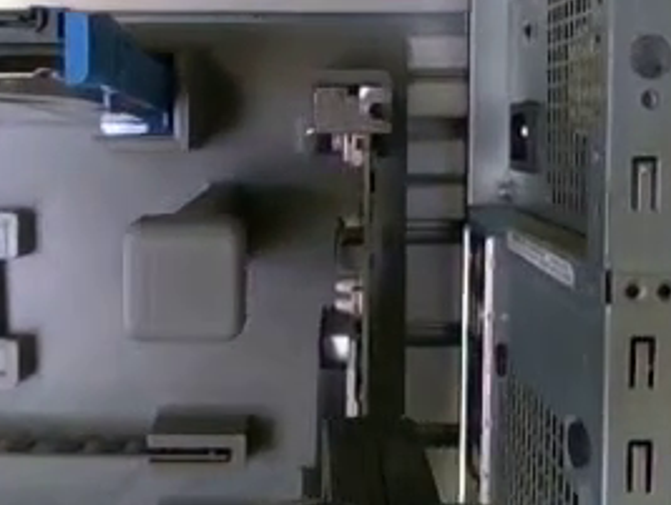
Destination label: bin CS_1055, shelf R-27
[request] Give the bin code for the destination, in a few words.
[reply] Bin CS_1055
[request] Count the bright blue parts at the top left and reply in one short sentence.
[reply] There is one bright blue part at the top left.
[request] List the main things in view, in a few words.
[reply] gray plate, blue part, metal panels, small circuit board on edge
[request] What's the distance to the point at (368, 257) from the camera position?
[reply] 11.8 inches.
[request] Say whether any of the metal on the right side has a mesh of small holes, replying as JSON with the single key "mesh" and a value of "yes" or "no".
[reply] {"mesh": "yes"}
